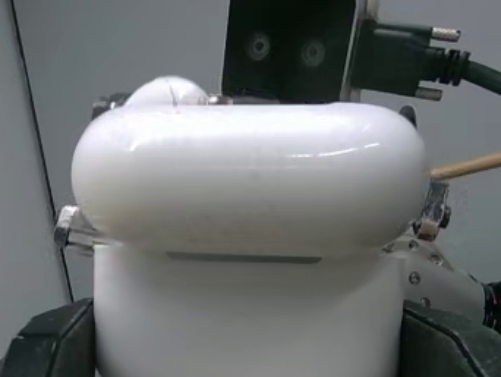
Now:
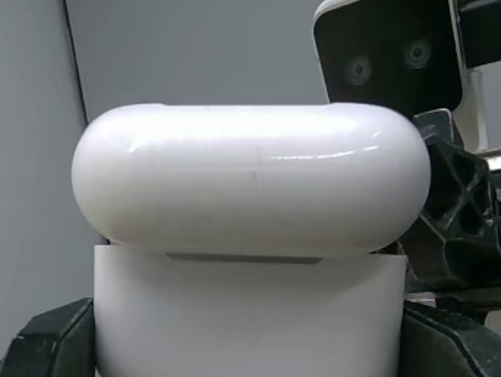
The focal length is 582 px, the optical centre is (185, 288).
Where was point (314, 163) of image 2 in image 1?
moved
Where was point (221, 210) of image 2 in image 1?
moved
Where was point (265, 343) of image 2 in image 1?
moved
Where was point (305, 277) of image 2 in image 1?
moved
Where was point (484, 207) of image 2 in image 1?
moved
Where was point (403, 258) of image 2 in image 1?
on the gripper
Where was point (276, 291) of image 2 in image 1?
moved
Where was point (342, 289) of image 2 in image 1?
moved
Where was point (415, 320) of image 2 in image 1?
on the gripper
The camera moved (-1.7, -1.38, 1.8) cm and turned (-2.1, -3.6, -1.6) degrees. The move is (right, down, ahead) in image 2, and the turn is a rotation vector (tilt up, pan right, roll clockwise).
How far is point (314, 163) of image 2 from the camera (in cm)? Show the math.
Same point in image 1: it moved, so can't triangulate
Depth by eye ~ 7.5 cm
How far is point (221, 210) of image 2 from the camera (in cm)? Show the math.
Same point in image 1: it moved, so can't triangulate
Depth by eye ~ 7.9 cm
